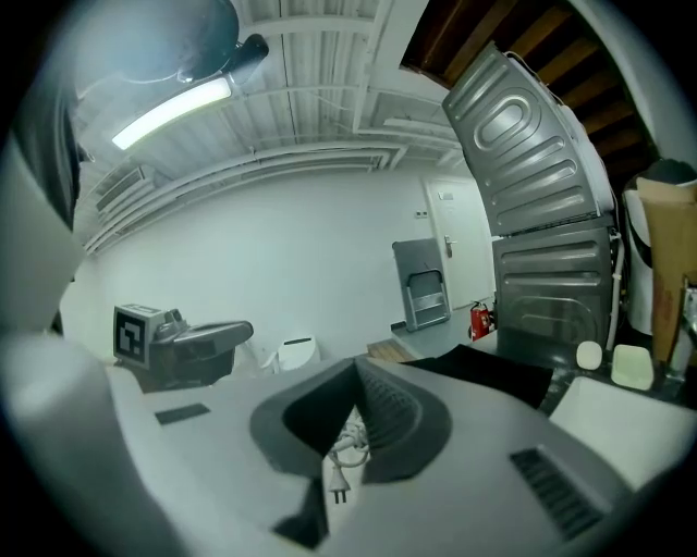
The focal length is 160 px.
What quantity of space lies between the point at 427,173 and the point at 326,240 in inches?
76.05

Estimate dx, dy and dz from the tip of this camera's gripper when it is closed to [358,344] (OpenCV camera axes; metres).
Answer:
(0.074, 0.828, 1.907)

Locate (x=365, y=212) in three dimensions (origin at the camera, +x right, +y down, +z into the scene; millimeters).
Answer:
(152, -820, 2047)

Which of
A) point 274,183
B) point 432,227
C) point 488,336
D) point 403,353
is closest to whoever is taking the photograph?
point 488,336

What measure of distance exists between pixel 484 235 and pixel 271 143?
11.351 feet

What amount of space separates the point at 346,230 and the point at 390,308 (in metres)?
1.145

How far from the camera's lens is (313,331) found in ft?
6.304

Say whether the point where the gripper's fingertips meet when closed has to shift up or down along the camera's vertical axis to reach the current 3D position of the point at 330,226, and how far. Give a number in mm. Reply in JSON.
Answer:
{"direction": "up", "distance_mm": 659}

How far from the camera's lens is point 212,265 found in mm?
1729

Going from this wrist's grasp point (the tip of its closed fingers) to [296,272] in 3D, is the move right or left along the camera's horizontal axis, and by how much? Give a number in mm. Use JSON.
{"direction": "left", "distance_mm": 672}

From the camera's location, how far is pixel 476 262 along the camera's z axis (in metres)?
2.319

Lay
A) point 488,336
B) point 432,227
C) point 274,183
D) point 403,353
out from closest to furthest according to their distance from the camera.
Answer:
1. point 488,336
2. point 403,353
3. point 274,183
4. point 432,227

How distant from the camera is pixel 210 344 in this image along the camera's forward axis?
15.5cm

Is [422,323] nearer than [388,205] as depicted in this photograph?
Yes

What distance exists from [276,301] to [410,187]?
7.863ft

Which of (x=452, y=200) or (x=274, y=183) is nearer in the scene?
(x=274, y=183)

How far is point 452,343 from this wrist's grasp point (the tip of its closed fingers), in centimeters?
170.3

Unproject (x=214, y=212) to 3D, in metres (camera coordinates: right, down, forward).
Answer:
(-1.872, -0.848, 1.732)

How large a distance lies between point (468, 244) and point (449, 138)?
1.590 m

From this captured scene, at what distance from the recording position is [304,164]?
1797 mm

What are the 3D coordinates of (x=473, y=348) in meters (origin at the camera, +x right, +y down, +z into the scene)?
(0.317, 0.194, 0.358)

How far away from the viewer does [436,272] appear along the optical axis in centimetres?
196.3

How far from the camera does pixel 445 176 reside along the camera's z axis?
7.469ft

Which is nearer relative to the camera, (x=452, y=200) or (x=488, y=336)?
(x=488, y=336)

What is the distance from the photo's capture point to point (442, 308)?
1.965 m

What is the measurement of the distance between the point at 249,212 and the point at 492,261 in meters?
3.848

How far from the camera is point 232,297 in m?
1.768
